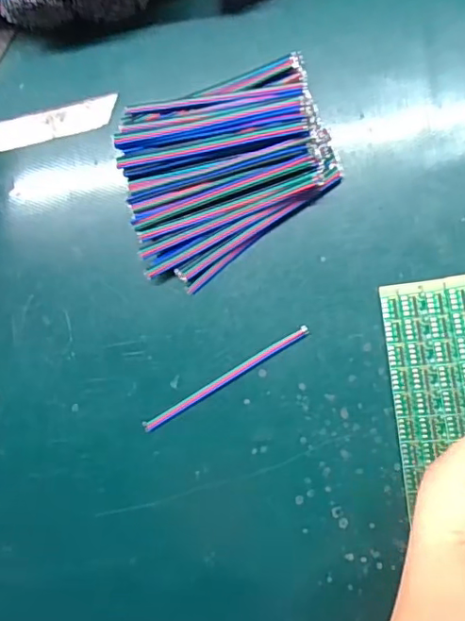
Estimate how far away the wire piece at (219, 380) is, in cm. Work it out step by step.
Edge pixels: (145, 429), (308, 328)
Real size: about 10.0 cm
Size in pixels = sqrt((308 - 145)^2 + (429 - 328)^2) = 192 px
Focal length: about 550 px
Distance from the camera = focal length * real size / size in pixels = 550 * 10.0 / 192 = 28.6 cm
